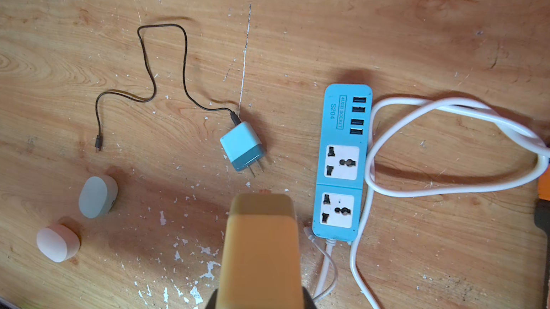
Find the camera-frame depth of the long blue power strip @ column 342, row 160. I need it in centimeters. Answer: That's 26.0 cm.
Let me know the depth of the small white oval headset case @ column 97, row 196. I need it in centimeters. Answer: Approximately 34.0 cm.
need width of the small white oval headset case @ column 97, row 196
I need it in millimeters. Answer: I'd estimate 47 mm.
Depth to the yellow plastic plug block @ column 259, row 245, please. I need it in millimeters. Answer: It's 80 mm away.
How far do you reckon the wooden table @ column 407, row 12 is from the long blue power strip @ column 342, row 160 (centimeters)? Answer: Straight line: 17.3 cm.
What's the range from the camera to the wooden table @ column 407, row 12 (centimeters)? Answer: That's 26.8 cm.
